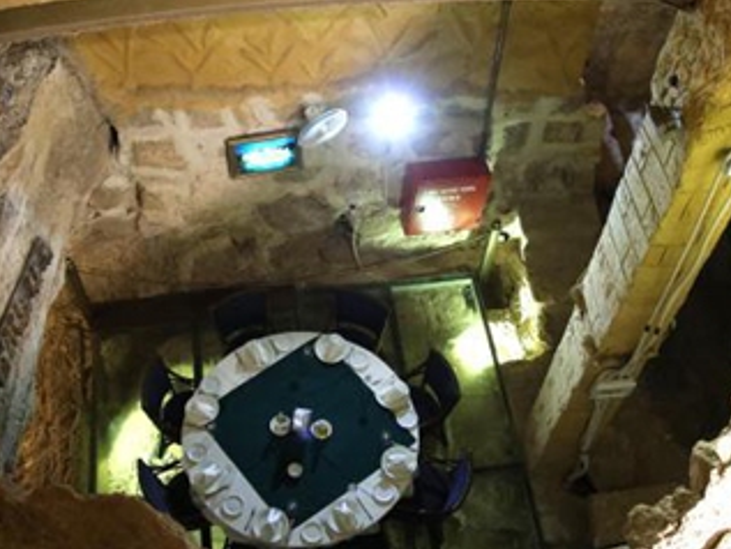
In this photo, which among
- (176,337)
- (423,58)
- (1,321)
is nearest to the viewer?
(1,321)

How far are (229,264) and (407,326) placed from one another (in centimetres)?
180

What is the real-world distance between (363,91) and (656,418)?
12.4 ft

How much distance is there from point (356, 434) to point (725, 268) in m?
3.92

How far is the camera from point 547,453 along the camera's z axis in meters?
8.66

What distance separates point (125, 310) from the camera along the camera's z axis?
9743mm

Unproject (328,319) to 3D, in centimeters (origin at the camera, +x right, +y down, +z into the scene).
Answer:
(-36, 44, 970)

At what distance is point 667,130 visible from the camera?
6.44m

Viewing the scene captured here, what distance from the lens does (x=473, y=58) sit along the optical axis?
27.1ft

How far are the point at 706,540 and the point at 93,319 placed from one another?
664 cm

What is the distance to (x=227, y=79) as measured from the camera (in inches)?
314

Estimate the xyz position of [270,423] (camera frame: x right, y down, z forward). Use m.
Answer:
(-0.75, 1.18, 7.96)

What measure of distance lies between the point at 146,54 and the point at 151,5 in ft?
8.69

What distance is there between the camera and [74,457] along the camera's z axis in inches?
349

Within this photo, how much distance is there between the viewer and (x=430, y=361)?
28.8ft

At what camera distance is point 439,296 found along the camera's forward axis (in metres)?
10.0

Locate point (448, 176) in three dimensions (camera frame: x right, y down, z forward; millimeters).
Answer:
(681, -797, 8507)

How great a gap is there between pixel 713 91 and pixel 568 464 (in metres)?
3.94

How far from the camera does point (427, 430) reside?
29.9 ft

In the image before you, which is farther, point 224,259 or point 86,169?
point 224,259

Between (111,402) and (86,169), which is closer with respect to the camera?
(86,169)

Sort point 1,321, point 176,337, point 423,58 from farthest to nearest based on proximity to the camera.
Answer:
point 176,337
point 423,58
point 1,321
